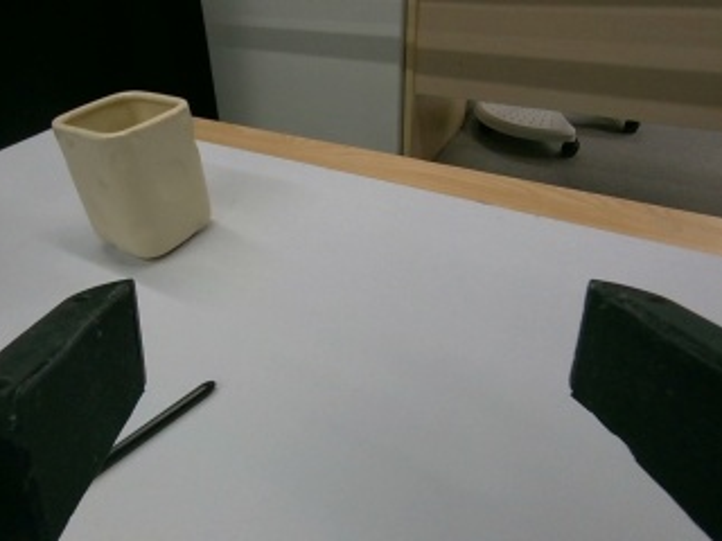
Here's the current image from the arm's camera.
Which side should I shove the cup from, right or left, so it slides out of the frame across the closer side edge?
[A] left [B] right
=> [B]
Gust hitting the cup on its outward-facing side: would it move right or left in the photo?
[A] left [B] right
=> [B]
